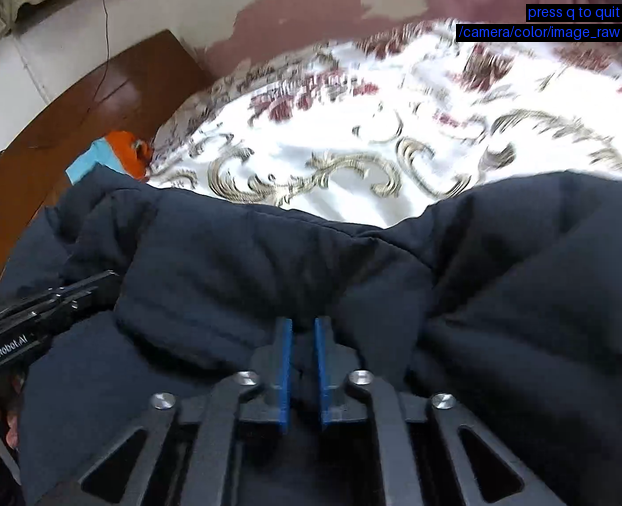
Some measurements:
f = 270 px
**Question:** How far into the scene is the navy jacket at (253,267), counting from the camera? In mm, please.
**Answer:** 126mm

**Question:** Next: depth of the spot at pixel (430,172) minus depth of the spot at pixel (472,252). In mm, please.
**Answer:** 95mm

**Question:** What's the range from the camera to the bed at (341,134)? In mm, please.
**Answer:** 213mm

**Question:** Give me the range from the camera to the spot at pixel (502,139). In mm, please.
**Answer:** 149mm

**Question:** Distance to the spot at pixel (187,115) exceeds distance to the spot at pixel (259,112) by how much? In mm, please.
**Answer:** 625mm

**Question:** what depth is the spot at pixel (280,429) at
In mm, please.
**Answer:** 60mm

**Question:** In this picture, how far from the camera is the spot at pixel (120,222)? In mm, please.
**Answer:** 149mm

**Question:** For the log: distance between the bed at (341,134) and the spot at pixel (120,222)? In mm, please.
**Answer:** 183mm

